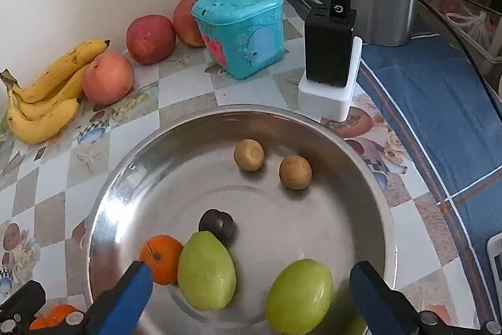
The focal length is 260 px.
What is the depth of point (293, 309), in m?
0.141
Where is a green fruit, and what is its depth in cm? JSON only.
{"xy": [298, 298], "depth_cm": 14.2}
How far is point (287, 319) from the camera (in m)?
0.142
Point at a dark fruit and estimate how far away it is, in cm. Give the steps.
Position in the image: (218, 222)
Endpoints: (202, 216), (233, 233)
Span in pixels = √((233 − 202)² + (233 − 216)²) = 35 px
Actual span ≈ 2.6 cm
Distance from the camera = focal length × actual span / span in pixels = 260 × 2.6 / 35 = 19.3 cm
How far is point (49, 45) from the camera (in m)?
0.298
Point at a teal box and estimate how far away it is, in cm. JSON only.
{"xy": [240, 22], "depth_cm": 20.8}
